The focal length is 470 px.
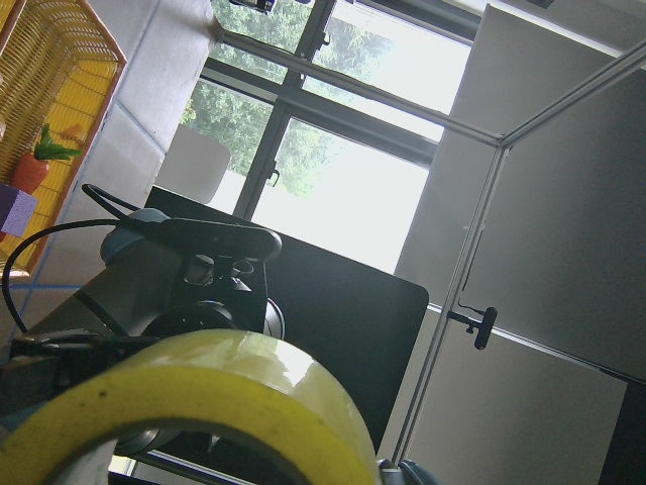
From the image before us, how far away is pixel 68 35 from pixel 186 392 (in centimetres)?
78.0

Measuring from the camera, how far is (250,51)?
4.403 ft

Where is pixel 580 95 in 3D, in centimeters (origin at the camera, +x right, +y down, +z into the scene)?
(56.7, -33.0, 103.2)

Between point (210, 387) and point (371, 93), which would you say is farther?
point (371, 93)

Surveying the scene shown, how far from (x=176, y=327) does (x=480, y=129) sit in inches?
49.62

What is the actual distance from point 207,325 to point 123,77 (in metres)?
0.808

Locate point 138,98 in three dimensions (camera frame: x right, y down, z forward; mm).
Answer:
(-415, -330, 1054)

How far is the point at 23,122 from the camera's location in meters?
0.700

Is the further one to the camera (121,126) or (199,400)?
(121,126)

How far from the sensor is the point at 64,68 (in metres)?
0.750

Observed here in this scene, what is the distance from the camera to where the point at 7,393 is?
20.9 cm

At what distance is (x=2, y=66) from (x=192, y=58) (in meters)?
0.721

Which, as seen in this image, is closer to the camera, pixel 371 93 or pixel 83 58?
pixel 83 58

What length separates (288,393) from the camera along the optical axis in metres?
0.122

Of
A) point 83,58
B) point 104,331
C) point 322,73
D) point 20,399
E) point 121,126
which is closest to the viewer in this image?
point 20,399

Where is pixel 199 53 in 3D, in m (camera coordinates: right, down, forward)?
(-0.349, -0.540, 1.318)

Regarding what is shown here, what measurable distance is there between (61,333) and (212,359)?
17.6cm

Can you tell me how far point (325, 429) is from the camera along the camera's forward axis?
12.1 centimetres

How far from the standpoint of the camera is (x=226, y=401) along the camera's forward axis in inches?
4.79

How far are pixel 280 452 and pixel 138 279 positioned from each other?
0.357 meters

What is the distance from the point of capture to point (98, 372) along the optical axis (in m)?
0.243

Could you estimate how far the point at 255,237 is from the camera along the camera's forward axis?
1.256 ft

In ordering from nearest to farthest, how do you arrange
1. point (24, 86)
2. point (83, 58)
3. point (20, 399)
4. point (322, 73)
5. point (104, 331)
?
point (20, 399)
point (104, 331)
point (24, 86)
point (83, 58)
point (322, 73)
